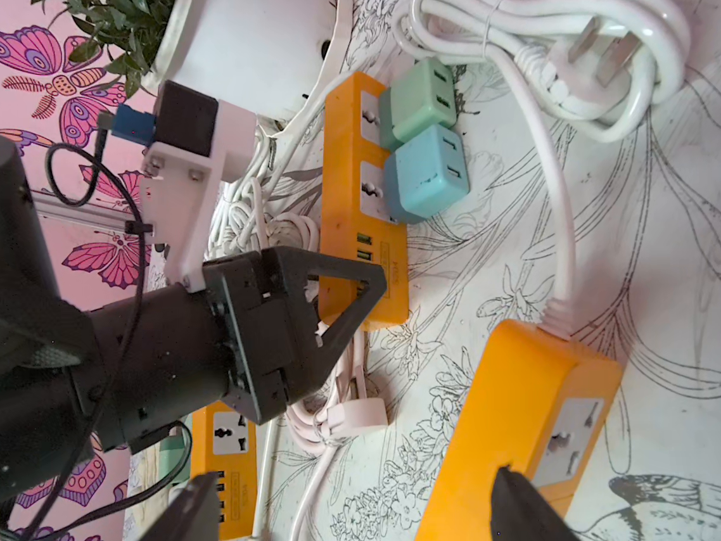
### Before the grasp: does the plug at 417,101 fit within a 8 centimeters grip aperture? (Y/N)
Y

